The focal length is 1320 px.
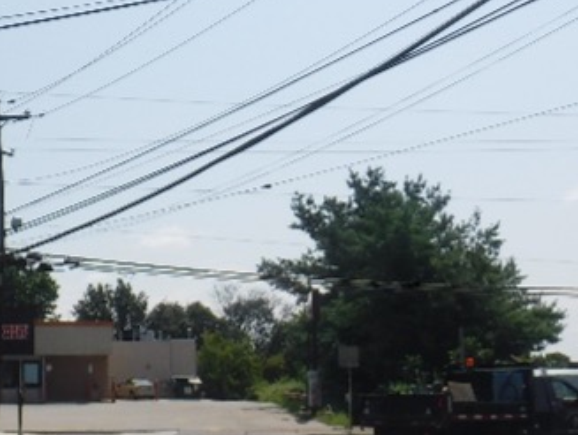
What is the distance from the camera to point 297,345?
71587 millimetres

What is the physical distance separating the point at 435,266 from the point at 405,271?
4.91 feet

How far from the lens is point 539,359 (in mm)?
62235

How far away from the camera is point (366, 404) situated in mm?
27253

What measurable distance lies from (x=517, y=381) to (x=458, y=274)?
34952 mm

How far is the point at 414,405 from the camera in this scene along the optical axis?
25929mm

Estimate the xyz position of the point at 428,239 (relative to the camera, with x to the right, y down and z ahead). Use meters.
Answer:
(6.57, 1.08, 63.34)

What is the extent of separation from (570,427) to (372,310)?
116 ft

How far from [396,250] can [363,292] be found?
2546mm

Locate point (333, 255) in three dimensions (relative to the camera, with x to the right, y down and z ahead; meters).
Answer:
(2.33, 2.05, 70.86)

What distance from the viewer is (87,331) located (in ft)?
257

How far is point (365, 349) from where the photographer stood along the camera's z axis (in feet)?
208

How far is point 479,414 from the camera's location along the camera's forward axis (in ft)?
85.7

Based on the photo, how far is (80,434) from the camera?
51.0 metres

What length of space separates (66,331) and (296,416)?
66.0 ft

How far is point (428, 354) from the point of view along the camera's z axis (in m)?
62.2

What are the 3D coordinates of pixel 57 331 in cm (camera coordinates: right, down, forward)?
(-1382, 680, 7771)
